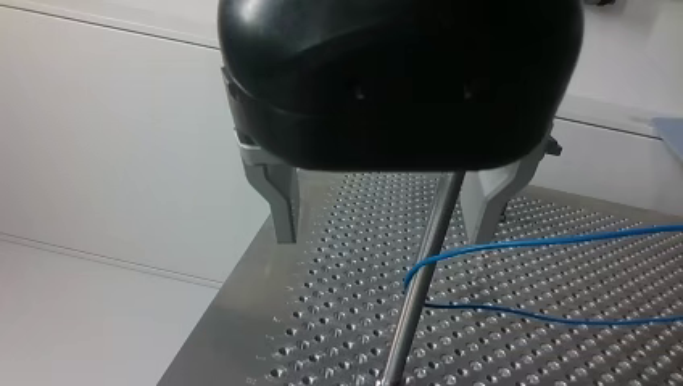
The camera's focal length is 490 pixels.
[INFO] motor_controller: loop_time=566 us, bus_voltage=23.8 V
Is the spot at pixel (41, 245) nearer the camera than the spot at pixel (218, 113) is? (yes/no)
no

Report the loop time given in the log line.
The loop time is 566 us.

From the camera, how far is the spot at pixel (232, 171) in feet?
about 4.3 feet

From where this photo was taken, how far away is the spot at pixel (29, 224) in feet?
about 4.8 feet

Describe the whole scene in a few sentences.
A dark, rounded gripper body with two grey fingers hangs over a metal plate full of holes. A thin metal rod runs across the plate, and blue cables come in from the right. The surroundings are mostly white panels.

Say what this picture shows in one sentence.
It shows a gripper with two grey fingers above a perforated metal plate, with a metal rod and blue cables nearby.

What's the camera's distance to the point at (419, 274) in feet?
about 0.9 feet

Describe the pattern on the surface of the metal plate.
The plate is covered in a regular grid of small round holes.

